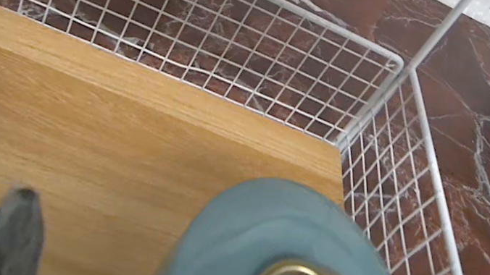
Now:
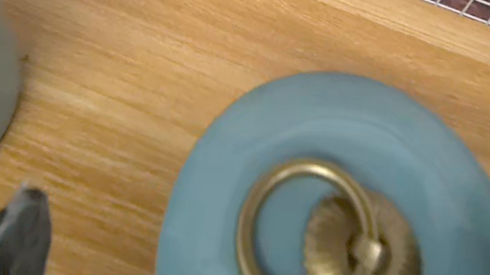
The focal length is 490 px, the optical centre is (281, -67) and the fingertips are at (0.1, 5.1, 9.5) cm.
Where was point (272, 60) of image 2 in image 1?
[121, 174]
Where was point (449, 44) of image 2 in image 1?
[275, 151]
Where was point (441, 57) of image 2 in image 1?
[269, 164]
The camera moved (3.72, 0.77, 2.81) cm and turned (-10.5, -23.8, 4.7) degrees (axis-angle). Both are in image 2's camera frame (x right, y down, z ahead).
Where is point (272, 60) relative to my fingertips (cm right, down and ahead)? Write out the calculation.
In image 1: (121, 174)
Lens distortion: small
With the camera's turn undone = (121, 174) rotated by (10.5, 23.8, -4.7) degrees = (348, 66)
Parallax in x = 348 - 272 = 76 px
Pixels from centre = 348 - 281 = 67 px
Depth = (focal length * move right - pixels from centre * move ahead) / parallax = (490 * 3.72 - 67 * 2.81) / 76 = (1822.8 - 188.27) / 76 = 1634.53 / 76 = 21.5 cm
Right of the camera ≈ -0.4 cm
Down from the camera ≈ 5.2 cm
From the fingertips = (right, down, depth) - fingertips = (-0.4, 5.2, 21.5) - (0.1, 5.1, 9.5) = (-0.5, 0.1, 12.0) cm
Would the fingertips close on that exact spot? no
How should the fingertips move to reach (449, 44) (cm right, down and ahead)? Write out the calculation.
In image 1: (275, 151)
Lens distortion: small
With the camera's turn undone = (275, 151) rotated by (10.5, 23.8, -4.7) degrees = (499, 55)
Parallax in x = 499 - 449 = 50 px
Pixels from centre = 499 - 281 = 218 px
Depth = (focal length * move right - pixels from centre * move ahead) / parallax = (490 * 3.72 - 218 * 2.81) / 50 = (1822.8 - 612.58) / 50 = 1210.22 / 50 = 24.2 cm
Right of the camera ≈ 8.3 cm
Down from the camera ≈ 5.1 cm
From the fingertips = (right, down, depth) - fingertips = (8.3, 5.1, 24.2) - (0.1, 5.1, 9.5) = (8.2, 0.0, 14.7) cm
Would the fingertips close on that exact spot? no
